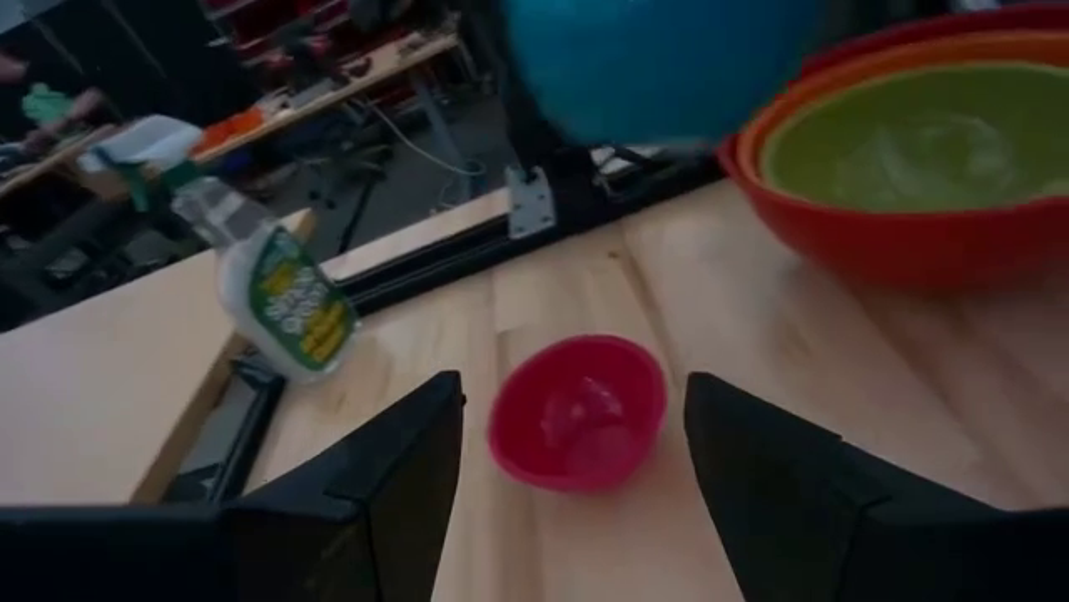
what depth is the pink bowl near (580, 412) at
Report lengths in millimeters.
About 377mm.

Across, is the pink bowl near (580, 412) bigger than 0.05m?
Yep.

